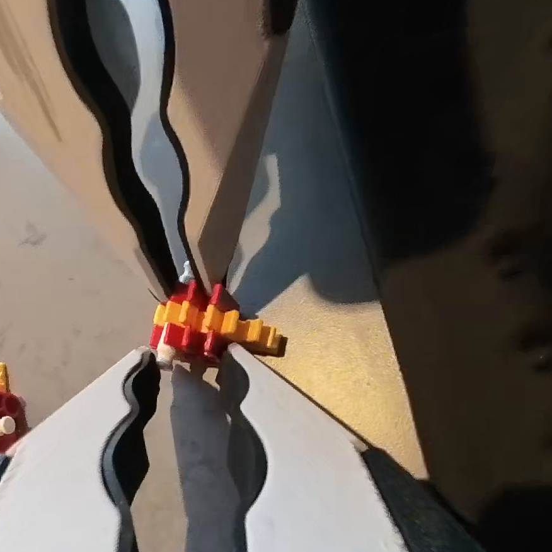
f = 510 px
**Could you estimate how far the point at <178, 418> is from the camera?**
around 6.1 inches

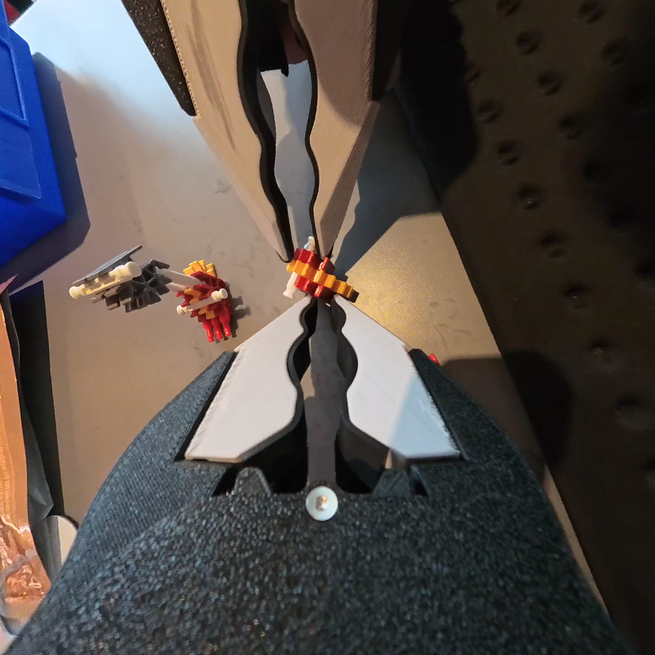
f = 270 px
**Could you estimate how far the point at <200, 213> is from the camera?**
around 7.4 inches

